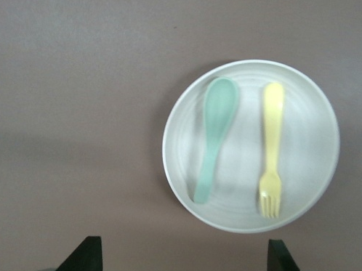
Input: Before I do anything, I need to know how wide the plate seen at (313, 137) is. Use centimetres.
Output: around 20 cm
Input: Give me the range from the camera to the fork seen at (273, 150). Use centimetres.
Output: around 33 cm
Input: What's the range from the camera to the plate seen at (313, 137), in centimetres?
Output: around 34 cm
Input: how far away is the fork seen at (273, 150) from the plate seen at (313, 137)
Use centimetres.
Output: around 5 cm
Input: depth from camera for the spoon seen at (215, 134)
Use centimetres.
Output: around 32 cm
